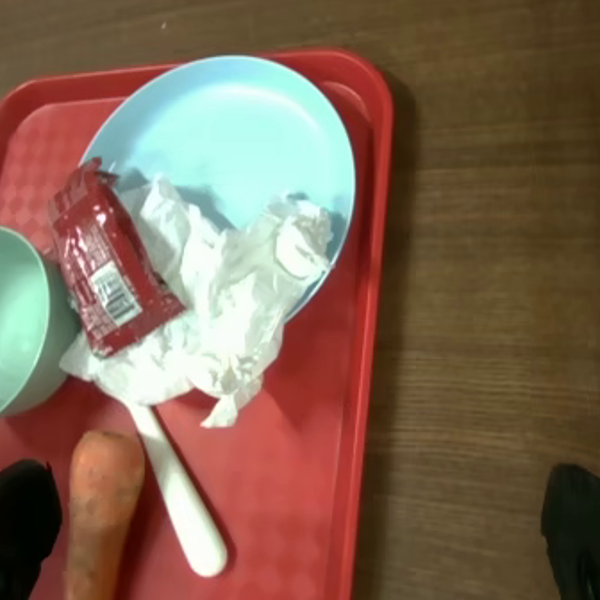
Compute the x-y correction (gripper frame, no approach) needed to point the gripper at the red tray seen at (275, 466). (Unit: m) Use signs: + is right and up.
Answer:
-0.01, -0.14
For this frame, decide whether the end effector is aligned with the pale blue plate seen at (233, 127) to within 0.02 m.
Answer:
no
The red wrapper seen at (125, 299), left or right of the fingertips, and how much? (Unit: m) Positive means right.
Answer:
-0.09
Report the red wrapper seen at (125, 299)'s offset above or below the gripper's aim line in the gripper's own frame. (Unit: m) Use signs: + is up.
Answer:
-0.07
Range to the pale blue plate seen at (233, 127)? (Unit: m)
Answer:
0.36
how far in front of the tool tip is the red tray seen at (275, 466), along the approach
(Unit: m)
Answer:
0.16
